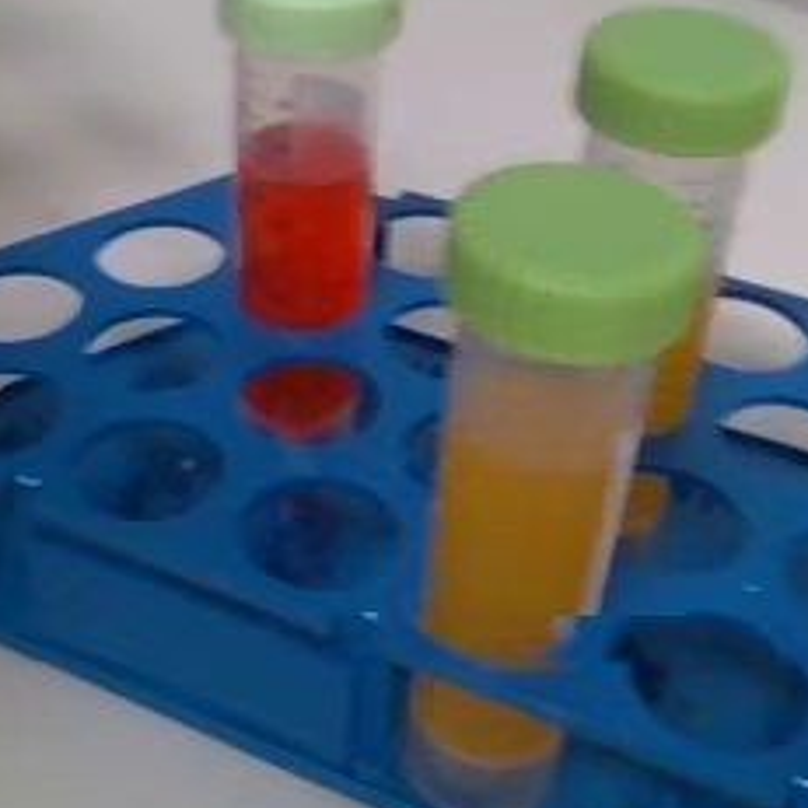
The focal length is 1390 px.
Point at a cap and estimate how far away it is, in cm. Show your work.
Location: (571, 264)
Edge pixels: (449, 265), (704, 265)
Span in the image = 704 − 449 = 255 px
Real span ≈ 3.3 cm
Distance from the camera = focal length × real span ÷ span in the image = 1390 × 3.3 ÷ 255 = 18.0 cm
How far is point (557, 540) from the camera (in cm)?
20.3
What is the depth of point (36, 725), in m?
0.269
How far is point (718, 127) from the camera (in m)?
0.222
